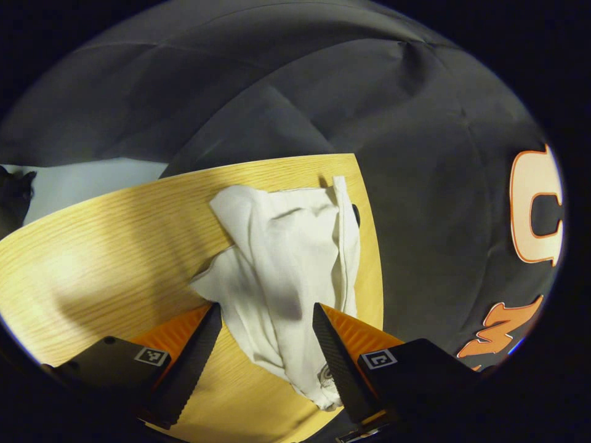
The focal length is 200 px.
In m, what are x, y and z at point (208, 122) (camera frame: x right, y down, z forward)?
(-0.208, -0.288, 0.401)

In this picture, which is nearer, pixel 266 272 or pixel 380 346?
pixel 380 346

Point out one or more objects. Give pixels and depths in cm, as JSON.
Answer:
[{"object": "pale wood-grain table", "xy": [109, 259], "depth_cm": 8.5}, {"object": "crumpled white cotton trousers", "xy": [288, 270], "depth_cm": 19.1}]

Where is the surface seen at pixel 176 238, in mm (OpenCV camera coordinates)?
(-90, 15, 131)

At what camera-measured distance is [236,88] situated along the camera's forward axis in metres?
0.33

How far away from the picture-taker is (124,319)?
8.2cm

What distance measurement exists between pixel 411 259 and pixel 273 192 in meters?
0.51

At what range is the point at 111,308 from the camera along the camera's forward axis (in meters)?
0.08

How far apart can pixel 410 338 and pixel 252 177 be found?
2.892 ft

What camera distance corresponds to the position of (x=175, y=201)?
0.439 ft

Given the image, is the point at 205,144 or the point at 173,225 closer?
the point at 173,225

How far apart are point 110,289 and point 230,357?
0.450 ft

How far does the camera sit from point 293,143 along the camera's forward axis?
1.618ft

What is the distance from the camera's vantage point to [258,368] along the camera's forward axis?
0.17 meters

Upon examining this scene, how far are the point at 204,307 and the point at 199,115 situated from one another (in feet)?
1.62

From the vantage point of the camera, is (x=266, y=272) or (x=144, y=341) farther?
(x=266, y=272)

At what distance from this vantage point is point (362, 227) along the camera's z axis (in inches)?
19.02

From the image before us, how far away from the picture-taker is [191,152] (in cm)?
48.9
